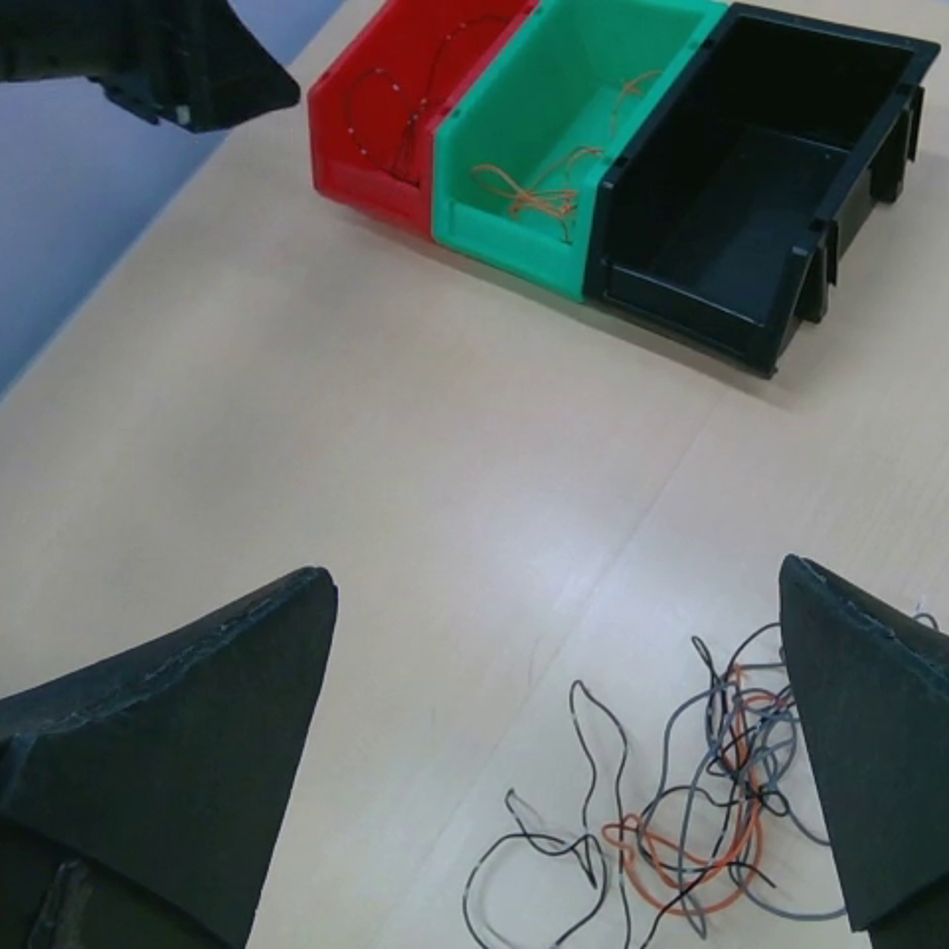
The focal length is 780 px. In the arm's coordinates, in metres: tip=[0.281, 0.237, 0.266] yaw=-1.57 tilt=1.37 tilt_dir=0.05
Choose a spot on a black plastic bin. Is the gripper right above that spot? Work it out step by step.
Black plastic bin: pixel (760, 167)
Where the gripper would land: (720, 761)
Error right in the image ≈ 0.059 m
Error up in the image ≈ 0.338 m
Image right, in the arm's axes = (cos(yaw), sin(yaw)) = (cos(-1.57), sin(-1.57)) = (0.001, -1.000)
Image up, in the arm's axes = (-sin(yaw), cos(yaw)) = (1.000, 0.001)
Move = error right × image right + error up × image up = 0.059 × (0.001, -1.000) + 0.338 × (1.000, 0.001) = (0.338, -0.059) m
New position = tip + move = (0.281, 0.237) + (0.338, -0.059) = (0.619, 0.178) m
Length of the move = √(0.338² + (-0.059)²) = 0.343 m
Lined up (within 0.02 m)? 0.343 ≥ 0.02, so no
